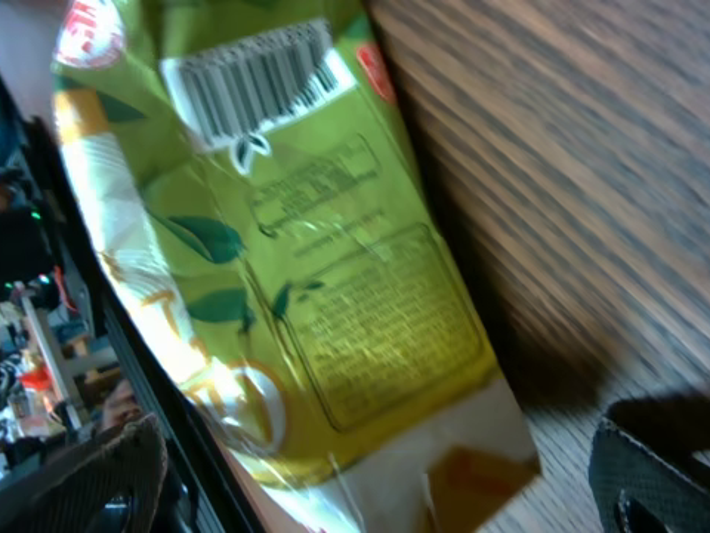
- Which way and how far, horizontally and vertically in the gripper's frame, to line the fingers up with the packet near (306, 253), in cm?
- left by 1.3 centimetres and up by 3.5 centimetres
